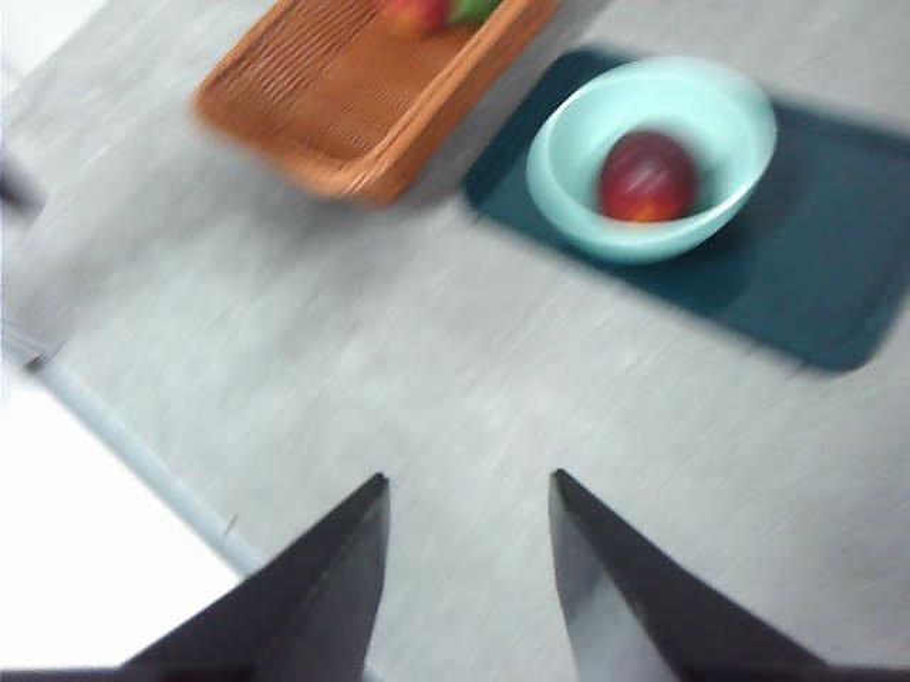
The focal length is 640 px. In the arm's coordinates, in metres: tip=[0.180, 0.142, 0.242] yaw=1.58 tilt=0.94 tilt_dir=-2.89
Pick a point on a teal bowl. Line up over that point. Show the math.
Teal bowl: at (697, 100)
Where the gripper would land: (608, 627)
Offset right in the picture ≈ 0.084 m
Offset up in the picture ≈ 0.271 m
Picture right, in the arm's axes = (cos(yaw), sin(yaw)) = (cos(1.58), sin(1.58)) = (-0.009, 1.000)
Picture up, in the arm's axes = (-sin(yaw), cos(yaw)) = (-1.000, -0.009)
Move = offset right × picture right + offset up × picture up = 0.084 × (-0.009, 1.000) + 0.271 × (-1.000, -0.009) = (-0.272, 0.082) m
New position = tip + move = (0.180, 0.142) + (-0.272, 0.082) = (-0.092, 0.224) m
Distance to move = √((-0.272)² + 0.082²) = 0.284 m
Lined up before moving (within 0.02 m)? 0.284 ≥ 0.02, so no
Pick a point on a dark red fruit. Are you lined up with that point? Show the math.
Dark red fruit: at (649, 178)
Where the gripper would land: (608, 627)
Offset right in the picture ≈ 0.050 m
Offset up in the picture ≈ 0.212 m
Picture right, in the arm's axes = (cos(yaw), sin(yaw)) = (cos(1.58), sin(1.58)) = (-0.009, 1.000)
Picture up, in the arm's axes = (-sin(yaw), cos(yaw)) = (-1.000, -0.009)
Move = offset right × picture right + offset up × picture up = 0.050 × (-0.009, 1.000) + 0.212 × (-1.000, -0.009) = (-0.212, 0.048) m
New position = tip + move = (0.180, 0.142) + (-0.212, 0.048) = (-0.032, 0.190) m
Distance to move = √((-0.212)² + 0.048²) = 0.217 m
Lined up (within 0.02 m)? 0.217 ≥ 0.02, so no
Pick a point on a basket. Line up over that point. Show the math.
Basket: at (349, 105)
Where the gripper would land: (608, 627)
Offset right in the picture ≈ -0.161 m
Offset up in the picture ≈ 0.378 m
Picture right, in the arm's axes = (cos(yaw), sin(yaw)) = (cos(1.58), sin(1.58)) = (-0.009, 1.000)
Picture up, in the arm's axes = (-sin(yaw), cos(yaw)) = (-1.000, -0.009)
Move = offset right × picture right + offset up × picture up = -0.161 × (-0.009, 1.000) + 0.378 × (-1.000, -0.009) = (-0.377, -0.164) m
New position = tip + move = (0.180, 0.142) + (-0.377, -0.164) = (-0.197, -0.022) m
Distance to move = √((-0.377)² + (-0.164)²) = 0.411 m
Lined up before moving (within 0.02 m)? 0.411 ≥ 0.02, so no
